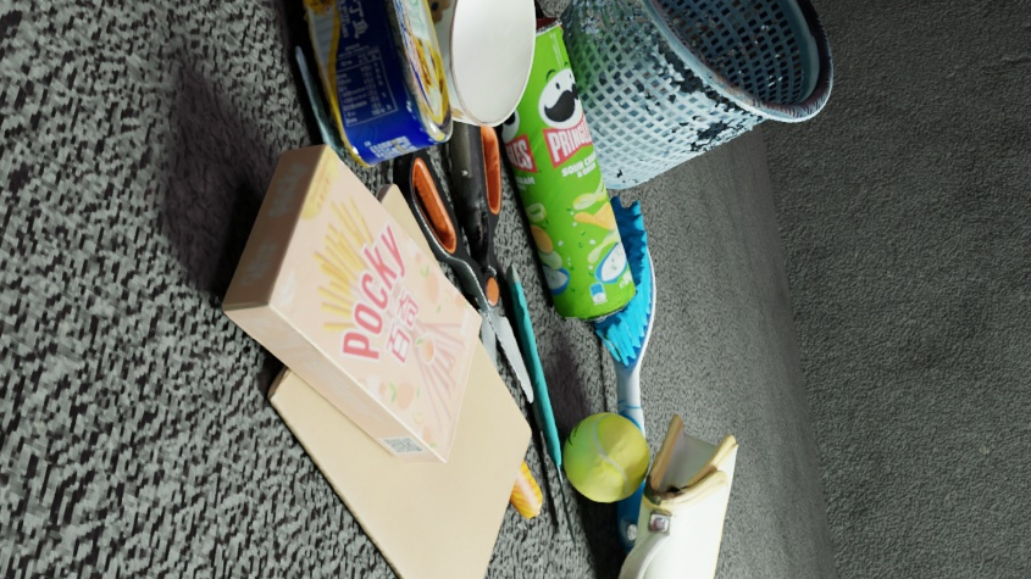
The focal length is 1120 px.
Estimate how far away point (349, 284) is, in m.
0.513
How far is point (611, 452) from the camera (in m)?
0.809
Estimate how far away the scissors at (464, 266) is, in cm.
72.9
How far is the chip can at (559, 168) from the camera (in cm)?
88.0
